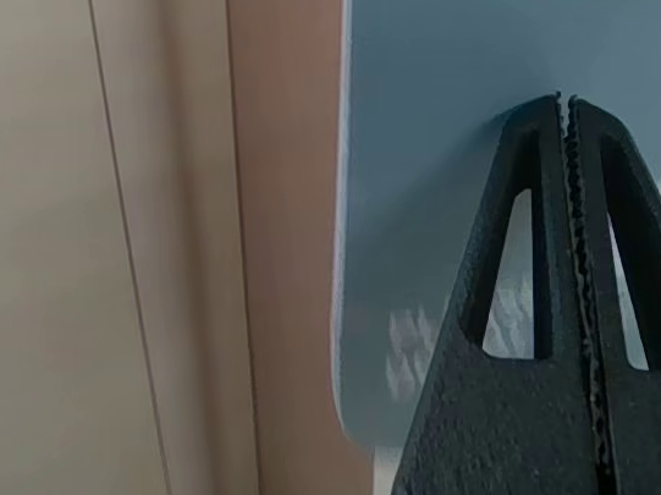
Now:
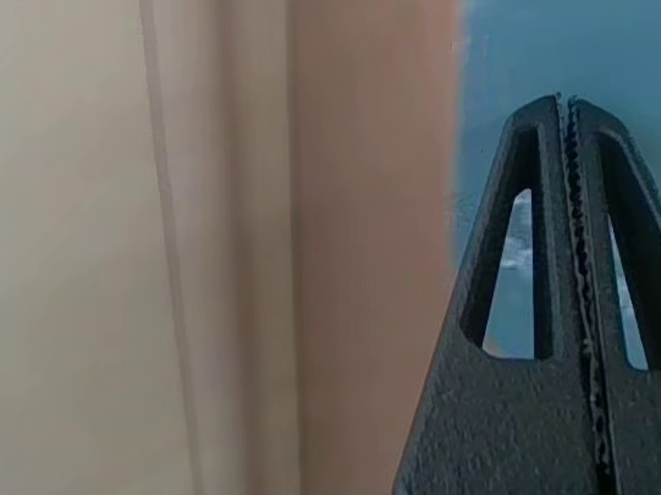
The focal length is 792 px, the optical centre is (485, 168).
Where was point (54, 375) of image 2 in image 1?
[17, 302]
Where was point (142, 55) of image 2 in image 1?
[85, 17]
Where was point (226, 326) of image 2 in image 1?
[175, 260]
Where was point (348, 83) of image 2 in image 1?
[276, 42]
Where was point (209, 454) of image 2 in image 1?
[164, 373]
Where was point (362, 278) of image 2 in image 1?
[295, 216]
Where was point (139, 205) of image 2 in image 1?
[89, 152]
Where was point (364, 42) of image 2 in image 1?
[288, 5]
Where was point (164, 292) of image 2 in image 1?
[115, 229]
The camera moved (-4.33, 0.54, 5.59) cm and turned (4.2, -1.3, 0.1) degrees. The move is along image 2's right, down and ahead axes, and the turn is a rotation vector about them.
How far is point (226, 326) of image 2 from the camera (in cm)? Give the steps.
Match in image 1: (175, 260)
Lens distortion: small
With the camera's turn undone = (175, 260) rotated by (-4.2, 1.3, -0.1) degrees = (192, 319)
Parallax in x = 192 - 226 = -34 px
Pixels from centre = 192 - 485 = -293 px
Depth = (focal length * move right - pixels from centre * move ahead) / parallax = (792 * (-4.33) - (-293) * 5.59) / (-34) = (-3429.36 - (-1637.87)) / (-34) = -1791.49 / (-34) = 52.7 cm
